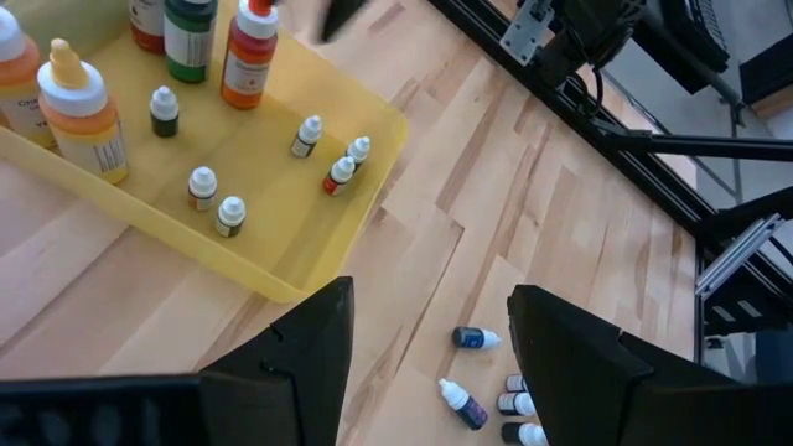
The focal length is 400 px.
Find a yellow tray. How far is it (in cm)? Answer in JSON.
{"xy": [285, 255], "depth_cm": 32.5}
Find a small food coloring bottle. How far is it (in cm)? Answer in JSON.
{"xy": [310, 131], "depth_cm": 33.6}
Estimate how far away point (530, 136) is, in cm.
54.0
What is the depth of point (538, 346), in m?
0.089
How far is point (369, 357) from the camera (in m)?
0.326
